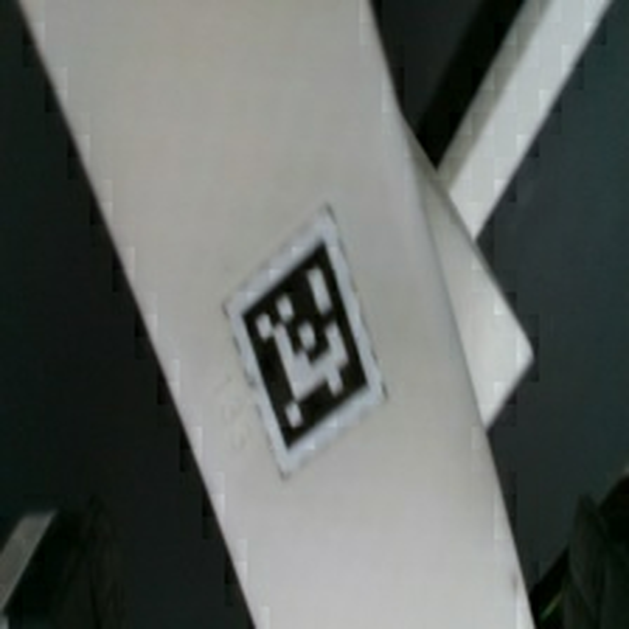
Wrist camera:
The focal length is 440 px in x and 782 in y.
Q1. Ranking point [220, 574] and point [254, 338] by distance from the camera, which comes out farther?
A1. It would be point [220, 574].

Q2. I want to know how far point [383, 161] is from the camera.
A2. That's 3.4 in.

Q3. Tell me the distance from the camera to point [158, 242].
A3. Around 3.5 in.

